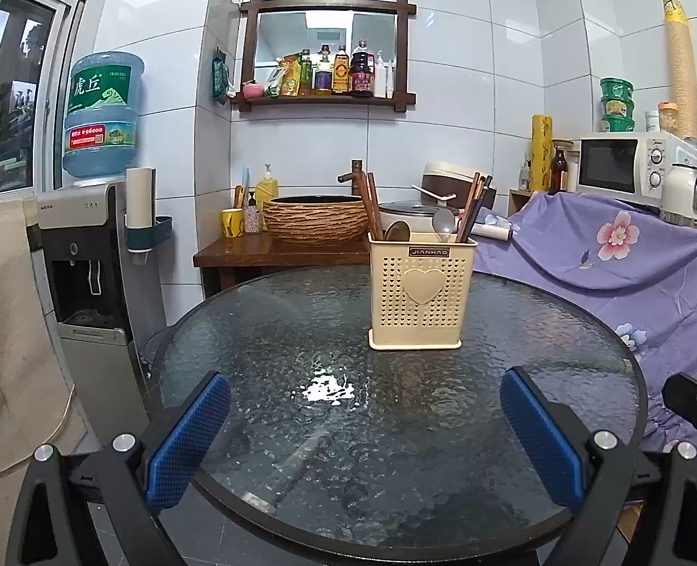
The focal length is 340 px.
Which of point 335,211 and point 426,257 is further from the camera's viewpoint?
point 335,211

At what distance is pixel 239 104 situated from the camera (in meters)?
1.23

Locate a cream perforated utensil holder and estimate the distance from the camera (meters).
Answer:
(418, 298), 0.443 meters

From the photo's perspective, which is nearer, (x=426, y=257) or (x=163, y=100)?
(x=426, y=257)

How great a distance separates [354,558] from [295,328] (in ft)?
1.28

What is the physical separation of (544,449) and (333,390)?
0.32 metres

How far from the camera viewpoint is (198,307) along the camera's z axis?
605 mm

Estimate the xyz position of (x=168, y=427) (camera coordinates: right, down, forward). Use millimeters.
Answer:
(-53, 42, 81)

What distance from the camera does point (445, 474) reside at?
256 mm

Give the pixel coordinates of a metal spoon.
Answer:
(443, 222)

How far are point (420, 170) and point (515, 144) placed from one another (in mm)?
513

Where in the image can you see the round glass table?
(401,416)

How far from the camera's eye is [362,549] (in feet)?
0.60

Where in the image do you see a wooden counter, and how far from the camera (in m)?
(278,253), 1.019 m

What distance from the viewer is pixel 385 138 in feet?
4.45

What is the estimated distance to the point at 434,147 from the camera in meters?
1.38

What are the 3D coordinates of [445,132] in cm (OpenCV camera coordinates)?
(43.0, -67.7, 135.6)

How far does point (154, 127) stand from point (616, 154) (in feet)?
5.21

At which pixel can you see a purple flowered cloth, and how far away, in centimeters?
(642, 260), 64.6 centimeters

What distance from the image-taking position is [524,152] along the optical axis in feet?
4.56

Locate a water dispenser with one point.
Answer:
(88, 255)

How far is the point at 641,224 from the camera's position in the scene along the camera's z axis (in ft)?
2.21

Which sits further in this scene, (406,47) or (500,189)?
(500,189)
